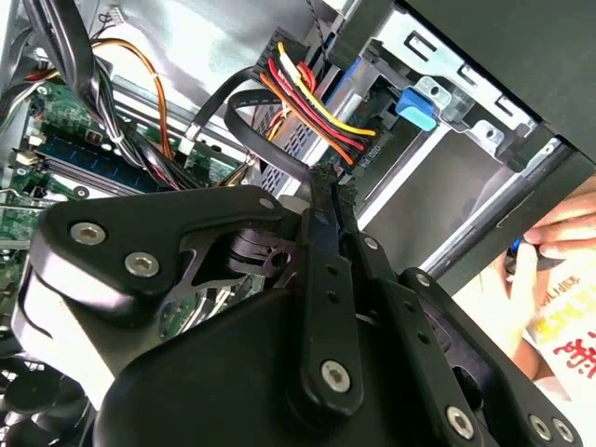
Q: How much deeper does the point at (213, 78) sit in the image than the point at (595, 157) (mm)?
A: 126
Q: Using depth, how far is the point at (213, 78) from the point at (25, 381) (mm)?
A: 293
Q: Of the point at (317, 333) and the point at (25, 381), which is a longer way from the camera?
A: point at (25, 381)
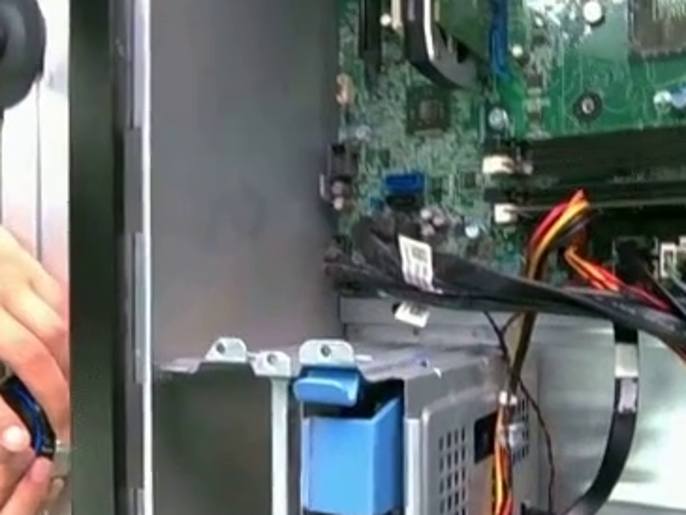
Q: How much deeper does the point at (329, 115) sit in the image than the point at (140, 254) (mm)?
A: 138
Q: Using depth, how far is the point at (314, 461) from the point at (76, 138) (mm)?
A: 120
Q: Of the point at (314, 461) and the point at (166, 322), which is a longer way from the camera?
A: point at (166, 322)
